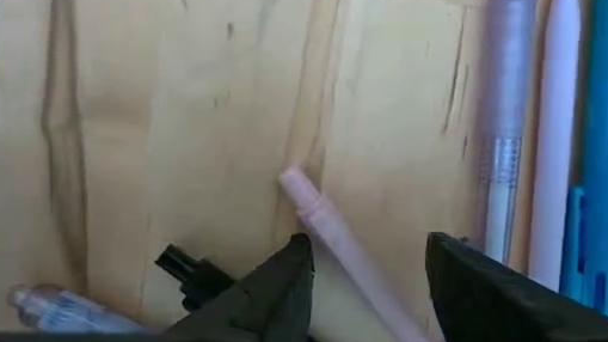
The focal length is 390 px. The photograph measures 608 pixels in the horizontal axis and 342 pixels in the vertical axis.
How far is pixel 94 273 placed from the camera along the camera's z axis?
10.1 cm

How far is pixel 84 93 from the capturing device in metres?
0.096

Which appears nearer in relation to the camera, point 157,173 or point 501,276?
point 501,276

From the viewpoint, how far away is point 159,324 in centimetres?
10.5

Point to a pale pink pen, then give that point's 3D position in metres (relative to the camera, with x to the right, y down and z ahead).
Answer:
[360,278], at (0.016, 0.030, 0.108)

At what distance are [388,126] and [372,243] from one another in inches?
1.33

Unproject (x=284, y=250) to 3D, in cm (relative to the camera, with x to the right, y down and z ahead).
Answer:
(-0.4, 1.9, 9.2)

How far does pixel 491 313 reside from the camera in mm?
68

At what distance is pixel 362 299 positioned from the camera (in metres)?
0.112

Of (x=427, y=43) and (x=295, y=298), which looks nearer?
(x=295, y=298)

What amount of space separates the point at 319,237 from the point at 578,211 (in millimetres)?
81

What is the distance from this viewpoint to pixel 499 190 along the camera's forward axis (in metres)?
0.110

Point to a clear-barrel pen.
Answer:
[503,120]

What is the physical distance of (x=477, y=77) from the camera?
109 mm

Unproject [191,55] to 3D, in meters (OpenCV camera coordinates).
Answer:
(-0.027, -0.028, 0.098)

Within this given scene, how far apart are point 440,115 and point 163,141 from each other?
7.5cm

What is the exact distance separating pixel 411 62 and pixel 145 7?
69mm

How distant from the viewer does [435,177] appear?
0.111 metres
